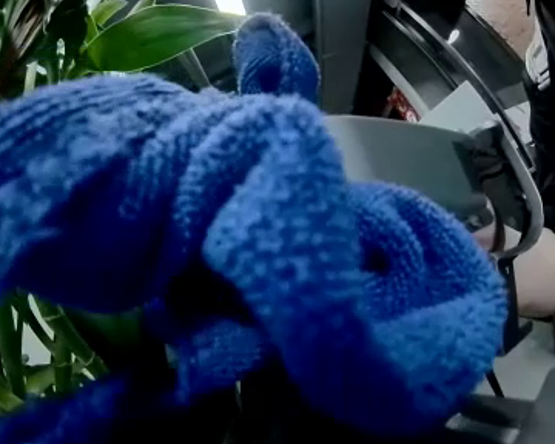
Along the camera's viewing axis, the spot at [207, 82] is 76 in out.
For the spot at [333, 56] versus the spot at [116, 67], the deeper object is the spot at [333, 56].
Looking through the camera, the spot at [144, 59] is about 7 in away.
The distance between the lens and the spot at [338, 124] is 3 in.
